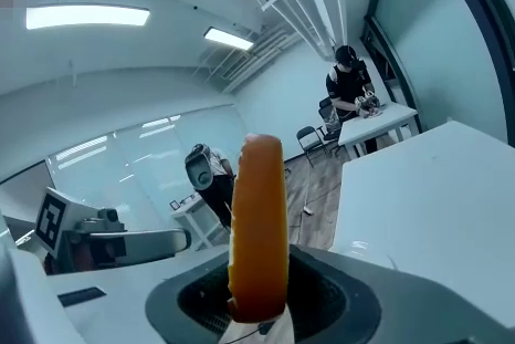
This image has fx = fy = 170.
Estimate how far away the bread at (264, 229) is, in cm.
7.3
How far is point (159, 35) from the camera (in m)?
2.003
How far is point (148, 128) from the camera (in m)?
2.604
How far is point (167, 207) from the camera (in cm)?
251.9
